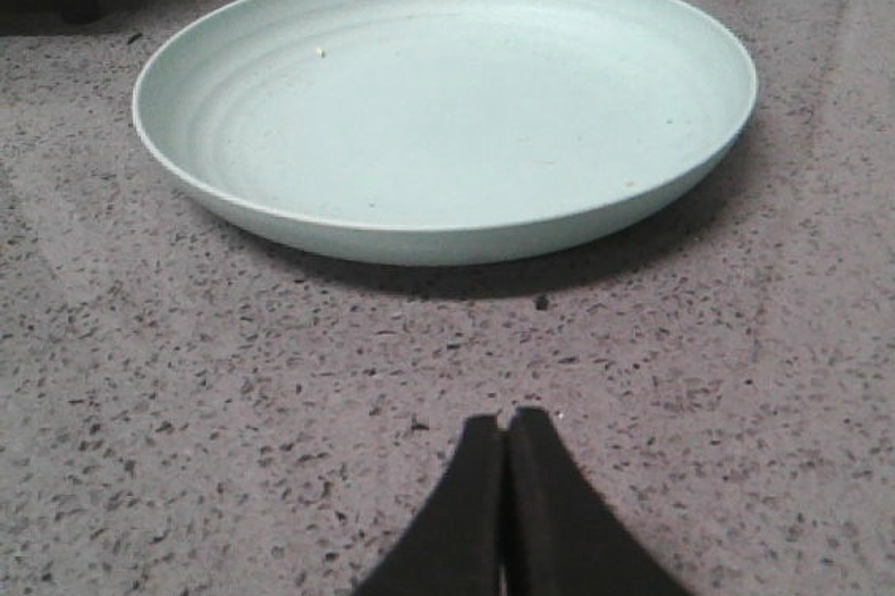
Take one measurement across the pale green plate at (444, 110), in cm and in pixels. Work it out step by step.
Real size ≈ 18.1 cm
Edges: (133, 114), (751, 114)
Size in pixels = 751 - 133 = 618 px
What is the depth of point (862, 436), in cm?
16.9
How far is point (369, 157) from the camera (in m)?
0.257
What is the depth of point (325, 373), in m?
0.184
